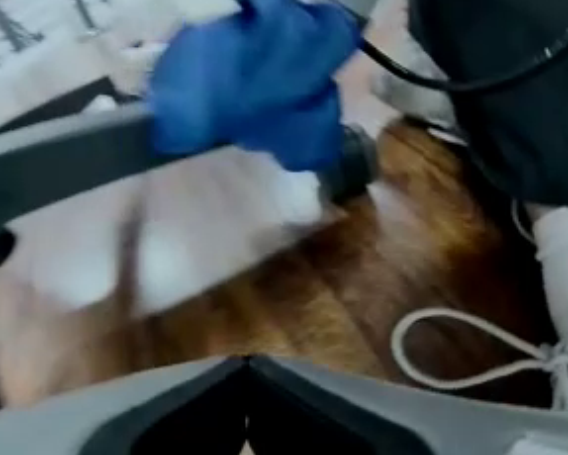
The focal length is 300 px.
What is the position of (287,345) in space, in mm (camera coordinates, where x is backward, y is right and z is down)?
(-203, 4, 83)

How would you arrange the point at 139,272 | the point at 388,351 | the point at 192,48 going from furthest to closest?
the point at 139,272 > the point at 388,351 > the point at 192,48

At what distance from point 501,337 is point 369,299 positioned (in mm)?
97

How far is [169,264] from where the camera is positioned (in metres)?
0.261

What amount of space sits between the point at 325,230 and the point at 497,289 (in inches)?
5.74

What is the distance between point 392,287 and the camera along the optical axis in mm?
219

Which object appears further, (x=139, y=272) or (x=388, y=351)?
(x=139, y=272)

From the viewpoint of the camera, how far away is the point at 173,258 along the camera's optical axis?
26.4 cm

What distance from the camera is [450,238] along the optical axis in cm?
23.7

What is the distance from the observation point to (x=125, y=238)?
0.954 ft

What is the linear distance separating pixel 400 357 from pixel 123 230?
29.0cm

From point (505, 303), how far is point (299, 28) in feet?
0.739

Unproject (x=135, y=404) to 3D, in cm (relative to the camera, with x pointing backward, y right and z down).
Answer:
(-6.1, -3.5, 4.4)

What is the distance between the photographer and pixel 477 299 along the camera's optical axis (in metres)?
0.201

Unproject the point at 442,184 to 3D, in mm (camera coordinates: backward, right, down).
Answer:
(-276, 155, -40)

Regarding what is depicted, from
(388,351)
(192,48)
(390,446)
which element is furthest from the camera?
(388,351)

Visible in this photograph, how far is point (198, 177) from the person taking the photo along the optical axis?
0.340 m

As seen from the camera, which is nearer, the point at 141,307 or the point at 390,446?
the point at 390,446

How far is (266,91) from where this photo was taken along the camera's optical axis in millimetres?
137

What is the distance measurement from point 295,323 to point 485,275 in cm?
15.0

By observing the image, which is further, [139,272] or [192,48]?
[139,272]

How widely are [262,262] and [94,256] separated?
0.187 metres

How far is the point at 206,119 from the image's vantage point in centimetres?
14.0
